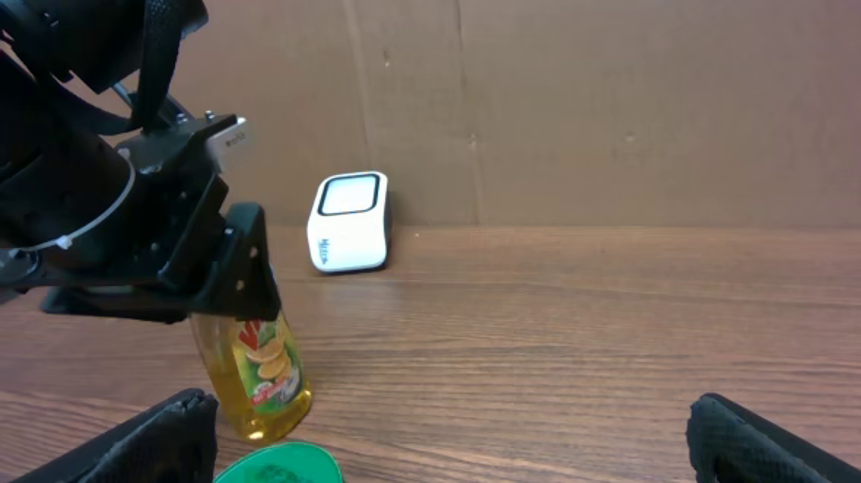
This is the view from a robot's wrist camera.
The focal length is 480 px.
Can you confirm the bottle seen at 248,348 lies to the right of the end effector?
No.
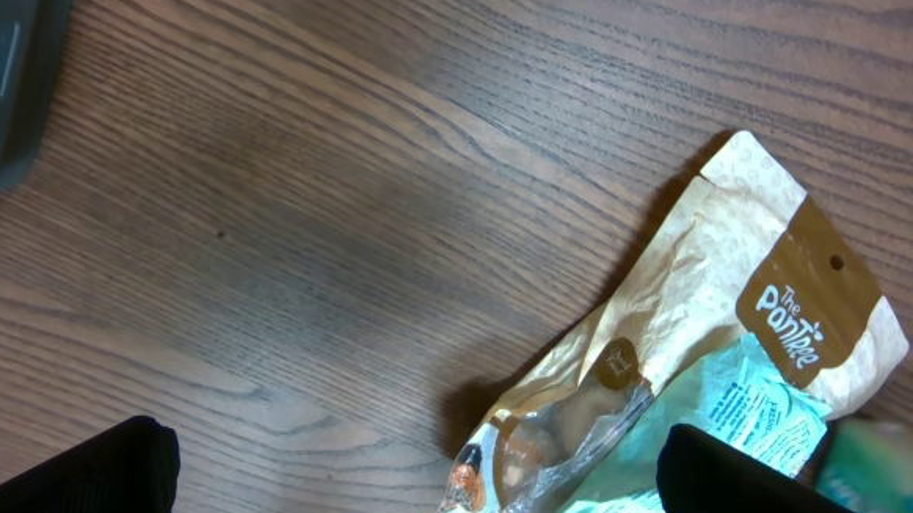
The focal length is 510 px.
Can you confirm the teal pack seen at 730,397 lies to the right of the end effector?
Yes.
